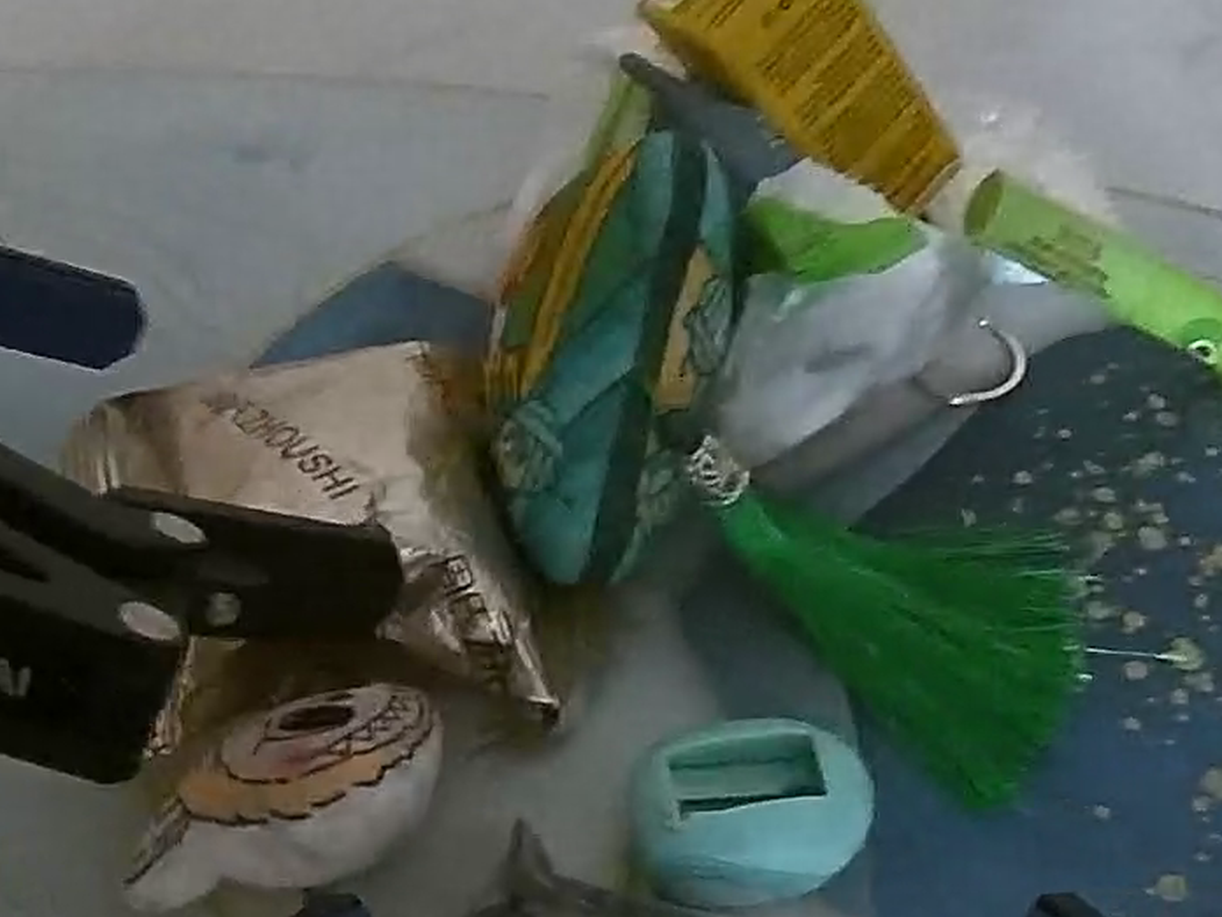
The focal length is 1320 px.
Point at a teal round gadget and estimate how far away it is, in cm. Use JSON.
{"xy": [745, 814], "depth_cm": 19.8}
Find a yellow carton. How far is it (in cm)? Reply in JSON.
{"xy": [764, 13], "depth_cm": 23.2}
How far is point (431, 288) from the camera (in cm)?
31.1
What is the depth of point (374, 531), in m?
0.196
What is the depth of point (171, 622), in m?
0.132
